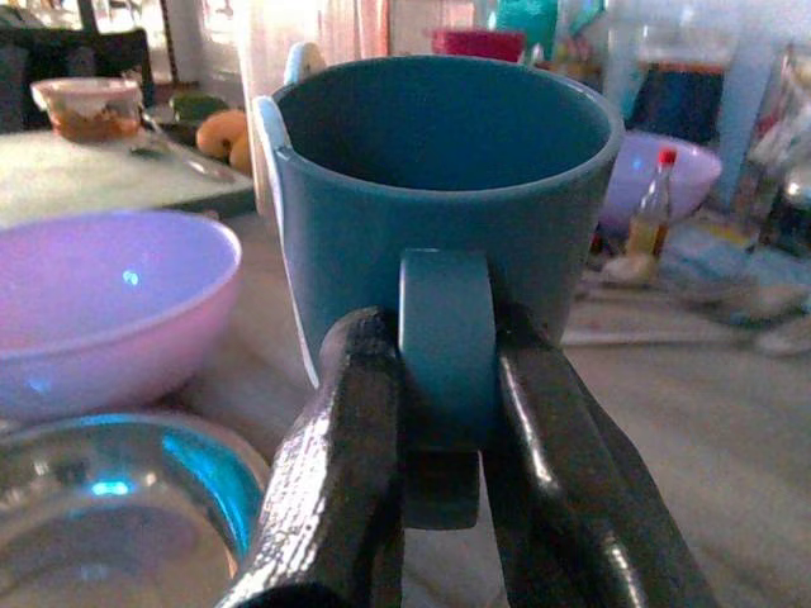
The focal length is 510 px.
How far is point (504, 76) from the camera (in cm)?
13.6
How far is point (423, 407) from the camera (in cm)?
7.0
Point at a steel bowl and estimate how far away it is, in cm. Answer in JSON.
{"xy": [181, 499], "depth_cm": 17.4}
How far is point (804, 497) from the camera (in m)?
0.18
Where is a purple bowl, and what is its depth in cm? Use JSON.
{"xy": [697, 171], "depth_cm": 39.8}
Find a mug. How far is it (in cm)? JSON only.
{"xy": [432, 161], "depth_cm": 15.5}
